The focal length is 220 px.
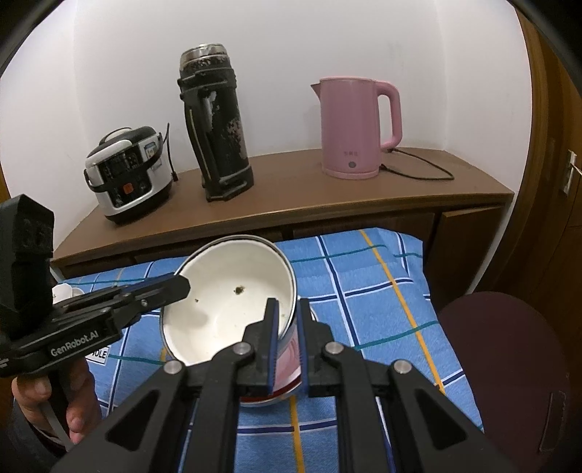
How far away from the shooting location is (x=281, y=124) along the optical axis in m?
0.631

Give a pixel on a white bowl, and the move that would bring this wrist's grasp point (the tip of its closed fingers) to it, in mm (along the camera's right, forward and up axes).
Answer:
(226,309), offset (-49, 44, -13)

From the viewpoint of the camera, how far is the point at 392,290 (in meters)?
0.274

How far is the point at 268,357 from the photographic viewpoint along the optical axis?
0.076 meters

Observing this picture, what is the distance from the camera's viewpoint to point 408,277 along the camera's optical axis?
29.1 centimetres

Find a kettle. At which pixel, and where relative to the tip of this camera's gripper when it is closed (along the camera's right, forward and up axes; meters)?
[358, 129], offset (0.154, 0.269, 0.285)

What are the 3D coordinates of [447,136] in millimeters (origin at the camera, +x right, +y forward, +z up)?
(667, 639, 461)

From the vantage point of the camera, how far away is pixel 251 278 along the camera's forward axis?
175 millimetres

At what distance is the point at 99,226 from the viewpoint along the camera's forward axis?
1.518 ft

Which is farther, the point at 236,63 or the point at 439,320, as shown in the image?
the point at 236,63

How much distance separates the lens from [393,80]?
0.531 m

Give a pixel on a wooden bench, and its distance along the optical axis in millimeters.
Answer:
(291, 211), 381 millimeters

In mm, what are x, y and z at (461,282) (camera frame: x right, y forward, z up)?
(623, 596, -117)

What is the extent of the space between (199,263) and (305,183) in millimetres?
348

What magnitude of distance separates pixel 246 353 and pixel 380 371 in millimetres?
50

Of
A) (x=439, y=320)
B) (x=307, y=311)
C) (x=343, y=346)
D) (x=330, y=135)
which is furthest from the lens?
(x=330, y=135)

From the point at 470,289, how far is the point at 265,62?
3.553ft

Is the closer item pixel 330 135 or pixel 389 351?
pixel 389 351

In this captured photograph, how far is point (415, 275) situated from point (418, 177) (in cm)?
26.7

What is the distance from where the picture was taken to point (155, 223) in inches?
16.25
